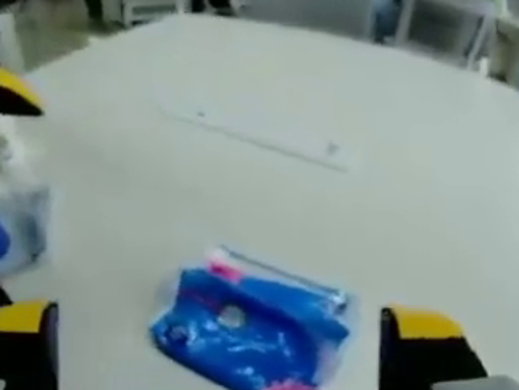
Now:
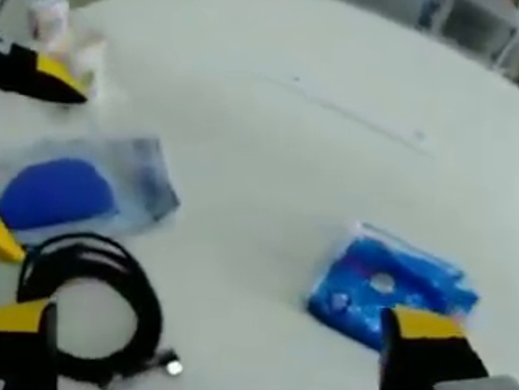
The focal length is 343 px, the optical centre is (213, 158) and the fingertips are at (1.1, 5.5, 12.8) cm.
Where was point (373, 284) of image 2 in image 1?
[220, 319]
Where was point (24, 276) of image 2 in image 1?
out of view
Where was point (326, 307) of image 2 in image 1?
[167, 342]
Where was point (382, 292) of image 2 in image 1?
[229, 327]
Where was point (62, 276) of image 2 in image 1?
out of view
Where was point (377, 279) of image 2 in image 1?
[226, 313]
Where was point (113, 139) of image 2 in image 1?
[18, 193]
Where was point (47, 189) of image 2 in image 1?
out of view
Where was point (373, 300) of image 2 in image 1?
[222, 335]
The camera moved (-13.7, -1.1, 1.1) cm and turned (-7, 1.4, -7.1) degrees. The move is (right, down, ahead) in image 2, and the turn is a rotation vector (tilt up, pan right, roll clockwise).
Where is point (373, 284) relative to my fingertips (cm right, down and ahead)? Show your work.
In image 1: (220, 319)
Lens distortion: too large to triangulate
Depth ≈ 23.2 cm
Right of the camera ≈ 12.3 cm
Down from the camera ≈ 9.8 cm
Offset = (right, down, depth) − fingertips = (12.3, 9.8, 23.2) − (1.1, 5.5, 12.8) = (11.2, 4.3, 10.4) cm
Between the fingers? no
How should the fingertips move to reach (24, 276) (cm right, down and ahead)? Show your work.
In image 1: out of view, so can't triangulate
Depth ≈ 21.6 cm
Right of the camera ≈ -14.1 cm
Down from the camera ≈ 8.8 cm
Offset = (right, down, depth) − fingertips = (-14.1, 8.8, 21.6) − (1.1, 5.5, 12.8) = (-15.2, 3.3, 8.8) cm
Between the fingers? no
